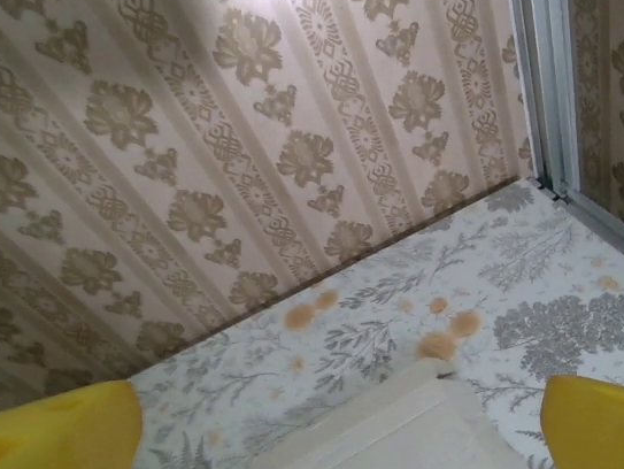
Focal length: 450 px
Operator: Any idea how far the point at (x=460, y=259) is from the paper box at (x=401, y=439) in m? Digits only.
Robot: 0.217
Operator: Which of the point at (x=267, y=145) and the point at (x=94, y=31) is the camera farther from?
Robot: point at (x=267, y=145)
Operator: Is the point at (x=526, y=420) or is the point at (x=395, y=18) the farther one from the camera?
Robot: point at (x=395, y=18)
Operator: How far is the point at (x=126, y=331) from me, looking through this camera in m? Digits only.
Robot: 0.593
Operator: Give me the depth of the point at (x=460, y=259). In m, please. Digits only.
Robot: 0.520
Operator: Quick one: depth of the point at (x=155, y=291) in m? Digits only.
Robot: 0.568
